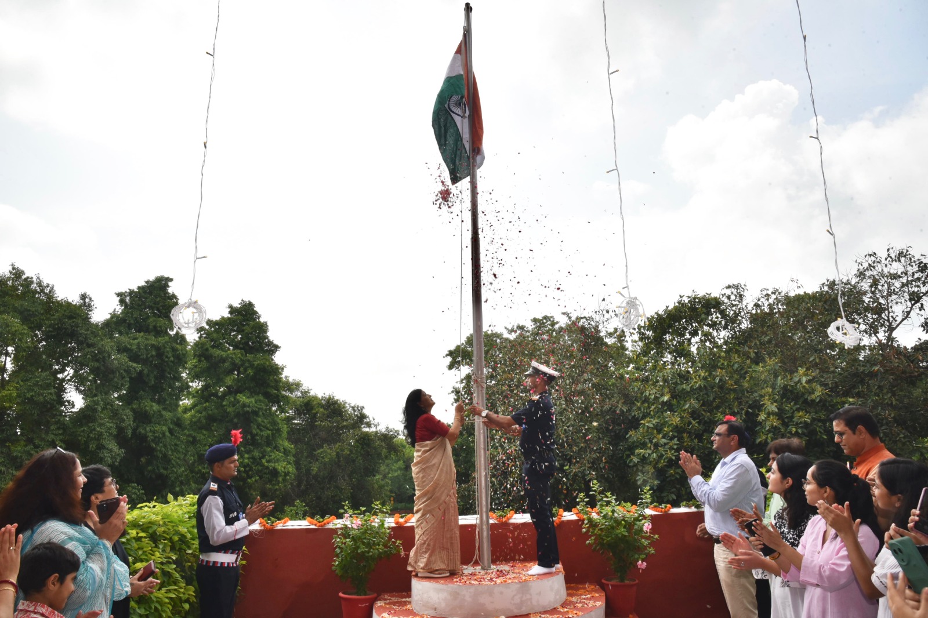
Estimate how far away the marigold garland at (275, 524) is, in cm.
534.0
